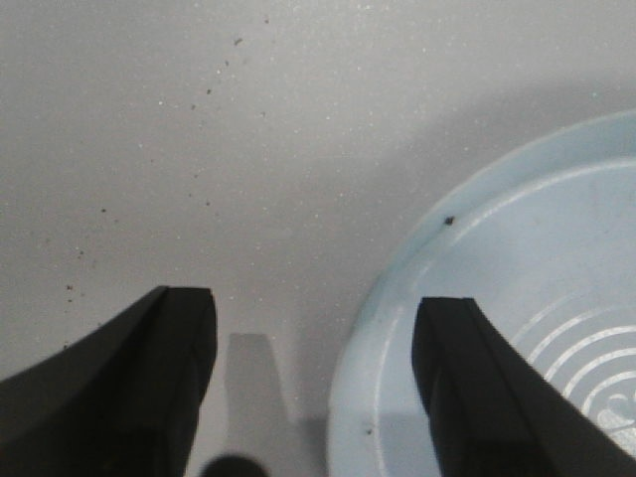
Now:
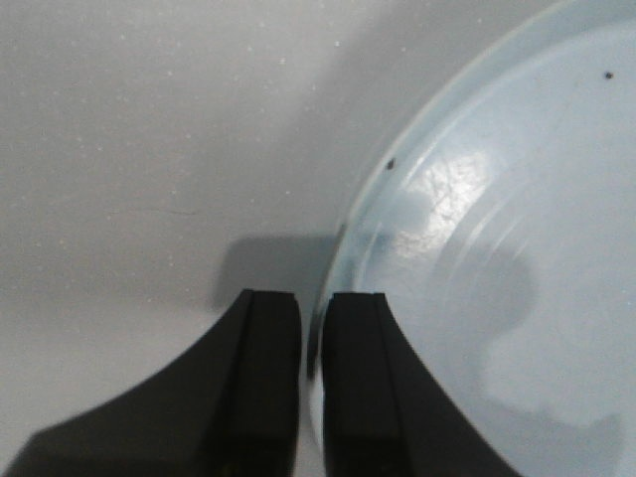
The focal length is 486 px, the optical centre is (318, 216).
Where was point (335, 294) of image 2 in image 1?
on the gripper
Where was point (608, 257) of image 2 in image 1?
out of view
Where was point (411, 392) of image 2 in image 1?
on the gripper
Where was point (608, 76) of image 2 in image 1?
out of view
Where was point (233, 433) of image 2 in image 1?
on the gripper
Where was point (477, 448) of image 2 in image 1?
on the gripper
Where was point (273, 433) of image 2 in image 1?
on the gripper
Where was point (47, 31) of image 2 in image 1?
out of view
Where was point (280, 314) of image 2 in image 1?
on the gripper
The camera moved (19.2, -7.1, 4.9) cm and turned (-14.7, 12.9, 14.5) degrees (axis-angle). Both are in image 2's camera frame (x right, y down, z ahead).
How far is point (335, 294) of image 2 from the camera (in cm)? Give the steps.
Same point in image 1: it moves with the camera, so can't triangulate
Depth by eye ≈ 11.2 cm
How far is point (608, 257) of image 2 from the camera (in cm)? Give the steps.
Same point in image 1: out of view, so can't triangulate
Depth by eye ≈ 13.8 cm
